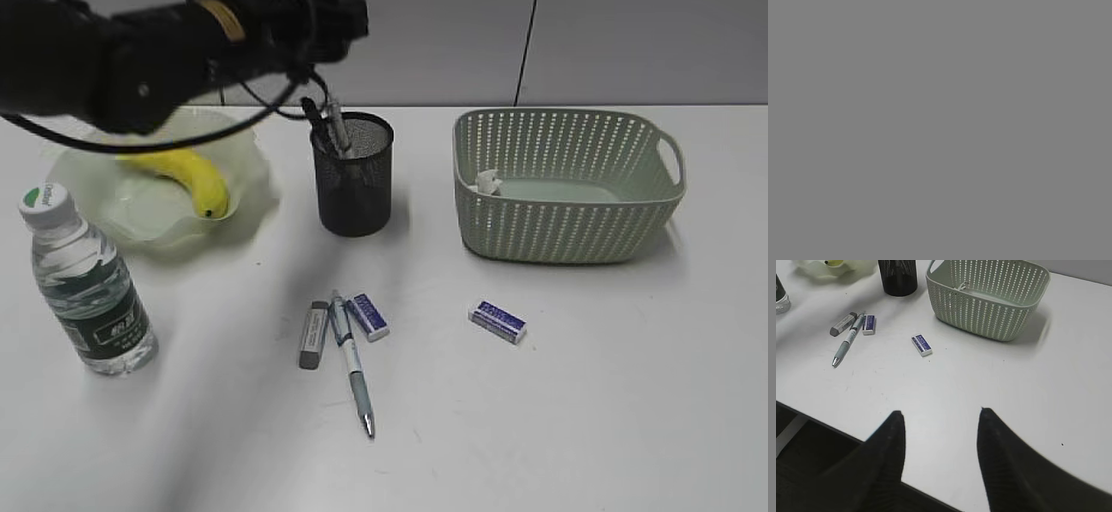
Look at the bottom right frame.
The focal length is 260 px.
- real distance the basket at [988, 291] to the pen at [847, 346] (centimetres): 31
- camera depth of the basket at [988, 291] (centimetres): 55
- range to the spot at [983, 366] (centimetres): 43
- distance from camera to the spot at [1036, 306] (centimetres): 41
- the spot at [789, 292] camera range (centimetres): 56
- the pen at [847, 346] depth value (centimetres): 45
- the spot at [975, 364] distance from viewpoint (centimetres): 44
- distance the spot at [789, 292] to the spot at [1086, 375] (centimetres): 61
